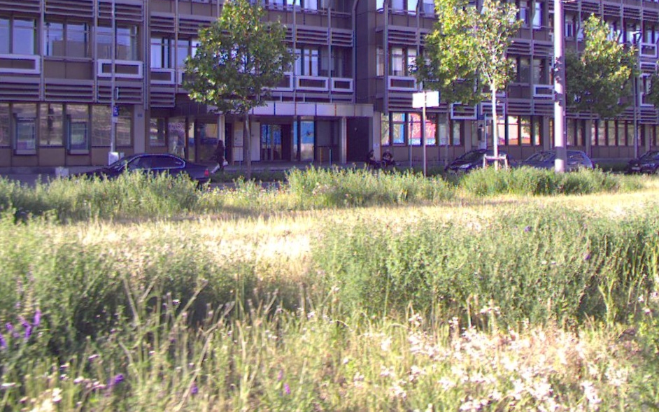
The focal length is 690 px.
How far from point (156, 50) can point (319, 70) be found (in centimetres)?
1015

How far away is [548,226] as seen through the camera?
666cm

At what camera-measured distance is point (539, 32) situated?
1978 inches

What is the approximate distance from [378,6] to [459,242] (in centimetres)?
3872

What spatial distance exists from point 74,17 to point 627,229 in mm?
32205

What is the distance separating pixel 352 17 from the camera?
43.2 m

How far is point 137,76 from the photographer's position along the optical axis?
115ft

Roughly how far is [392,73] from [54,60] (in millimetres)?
19843

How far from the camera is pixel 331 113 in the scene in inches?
1747

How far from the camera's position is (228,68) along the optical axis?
2845cm

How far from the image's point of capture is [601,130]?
5831cm

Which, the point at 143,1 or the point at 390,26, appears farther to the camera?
the point at 390,26

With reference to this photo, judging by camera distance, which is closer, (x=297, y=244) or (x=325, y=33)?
(x=297, y=244)

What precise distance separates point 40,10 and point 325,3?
57.5 ft

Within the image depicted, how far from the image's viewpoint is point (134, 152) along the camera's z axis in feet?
116

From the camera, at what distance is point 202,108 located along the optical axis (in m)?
34.0

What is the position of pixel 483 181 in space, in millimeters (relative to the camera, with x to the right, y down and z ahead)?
(4127, -652, 18941)

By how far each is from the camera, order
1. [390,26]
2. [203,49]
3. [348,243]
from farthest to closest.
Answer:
[390,26] → [203,49] → [348,243]

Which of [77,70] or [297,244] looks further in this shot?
[77,70]

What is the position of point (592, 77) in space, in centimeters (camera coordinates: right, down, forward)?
(1537, -722, 4073)

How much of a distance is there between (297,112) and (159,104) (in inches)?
313

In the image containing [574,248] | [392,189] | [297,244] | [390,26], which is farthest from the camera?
[390,26]

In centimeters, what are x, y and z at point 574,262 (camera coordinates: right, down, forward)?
(217, 47, 636)
